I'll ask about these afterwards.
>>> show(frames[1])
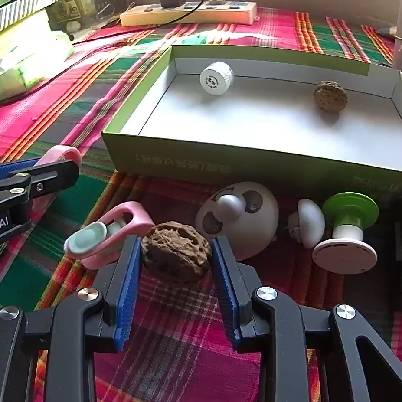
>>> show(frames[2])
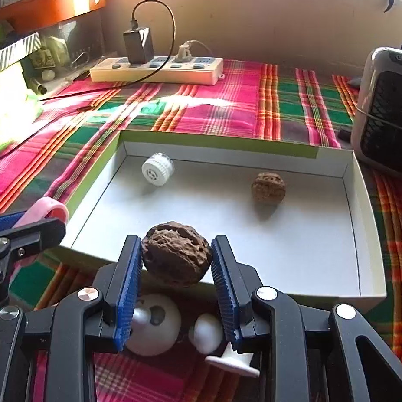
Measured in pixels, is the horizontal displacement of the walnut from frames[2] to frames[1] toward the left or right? left
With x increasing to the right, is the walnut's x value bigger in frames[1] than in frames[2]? no
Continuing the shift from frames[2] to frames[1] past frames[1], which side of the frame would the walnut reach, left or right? left
